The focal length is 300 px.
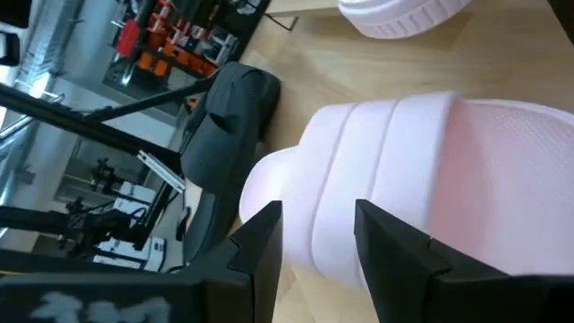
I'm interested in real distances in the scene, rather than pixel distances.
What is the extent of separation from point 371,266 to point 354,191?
41mm

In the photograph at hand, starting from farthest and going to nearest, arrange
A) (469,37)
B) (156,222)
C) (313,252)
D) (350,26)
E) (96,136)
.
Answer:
1. (156,222)
2. (96,136)
3. (350,26)
4. (469,37)
5. (313,252)

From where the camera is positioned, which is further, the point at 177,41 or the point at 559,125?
the point at 177,41

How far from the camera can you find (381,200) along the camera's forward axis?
0.378 feet

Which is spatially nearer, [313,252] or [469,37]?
[313,252]

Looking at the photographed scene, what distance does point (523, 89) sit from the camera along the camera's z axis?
0.448 feet

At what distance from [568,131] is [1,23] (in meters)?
0.41

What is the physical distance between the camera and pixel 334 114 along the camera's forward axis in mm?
154

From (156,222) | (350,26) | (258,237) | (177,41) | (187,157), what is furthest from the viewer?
(177,41)

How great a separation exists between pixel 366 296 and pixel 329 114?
10.4 cm

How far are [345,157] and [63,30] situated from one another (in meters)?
5.14

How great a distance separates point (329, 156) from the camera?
14.3 centimetres

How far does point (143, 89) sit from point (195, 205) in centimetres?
474.8

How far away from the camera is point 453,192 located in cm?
11.0

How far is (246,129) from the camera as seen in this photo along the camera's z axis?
0.32 metres

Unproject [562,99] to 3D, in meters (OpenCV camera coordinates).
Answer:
(0.116, -0.026, 0.122)

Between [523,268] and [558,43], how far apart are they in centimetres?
10.5

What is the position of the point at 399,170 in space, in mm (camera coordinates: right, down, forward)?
(45, 4, 116)

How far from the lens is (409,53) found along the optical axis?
0.691ft

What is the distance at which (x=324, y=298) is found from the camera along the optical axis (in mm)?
192

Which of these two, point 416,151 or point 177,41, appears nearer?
point 416,151

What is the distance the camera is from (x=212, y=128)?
1.061 feet

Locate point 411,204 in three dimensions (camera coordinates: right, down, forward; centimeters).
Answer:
(4.6, 1.6, 10.7)
